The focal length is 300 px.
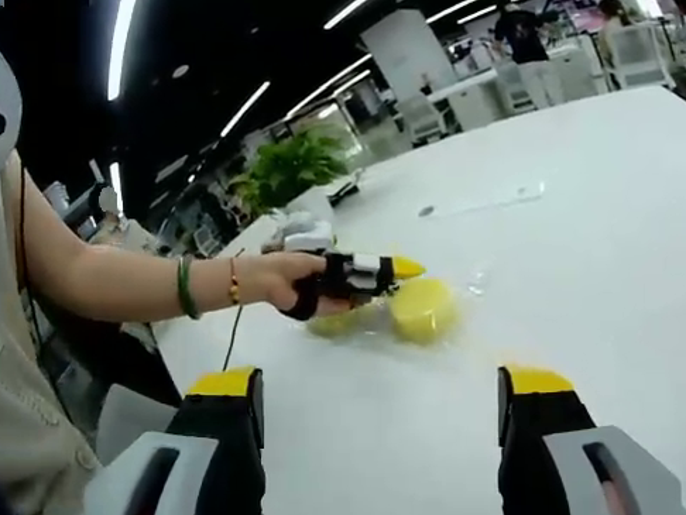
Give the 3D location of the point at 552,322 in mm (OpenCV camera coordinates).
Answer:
(205, 69, 238)

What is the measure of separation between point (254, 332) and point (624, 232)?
2.230ft

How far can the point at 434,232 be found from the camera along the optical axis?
0.53 m

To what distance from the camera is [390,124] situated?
5178mm

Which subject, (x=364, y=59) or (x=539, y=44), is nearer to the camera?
(x=539, y=44)

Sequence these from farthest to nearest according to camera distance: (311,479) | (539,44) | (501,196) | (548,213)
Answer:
(539,44) → (501,196) → (548,213) → (311,479)

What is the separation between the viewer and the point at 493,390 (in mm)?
227

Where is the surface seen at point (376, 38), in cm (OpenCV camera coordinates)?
(52.6, -431.5, 472.0)

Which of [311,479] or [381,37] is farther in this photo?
[381,37]

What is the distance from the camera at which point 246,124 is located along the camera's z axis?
5329 millimetres

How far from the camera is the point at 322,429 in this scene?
12.02 inches

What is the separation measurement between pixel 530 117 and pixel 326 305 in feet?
2.88

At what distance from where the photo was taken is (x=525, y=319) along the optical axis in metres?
0.26

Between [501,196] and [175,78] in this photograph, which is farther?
[175,78]

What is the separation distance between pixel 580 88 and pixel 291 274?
3111 mm

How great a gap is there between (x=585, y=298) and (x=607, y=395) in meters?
0.12

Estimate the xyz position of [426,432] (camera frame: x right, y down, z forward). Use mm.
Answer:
(72, 164, 234)

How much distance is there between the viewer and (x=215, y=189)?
5.62m

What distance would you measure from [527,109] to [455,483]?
3231mm

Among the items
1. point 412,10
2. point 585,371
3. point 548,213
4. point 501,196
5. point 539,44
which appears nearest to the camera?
point 585,371

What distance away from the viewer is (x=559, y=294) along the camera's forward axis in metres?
0.26

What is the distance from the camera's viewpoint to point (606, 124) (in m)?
0.43

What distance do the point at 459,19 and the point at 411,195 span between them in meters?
6.16
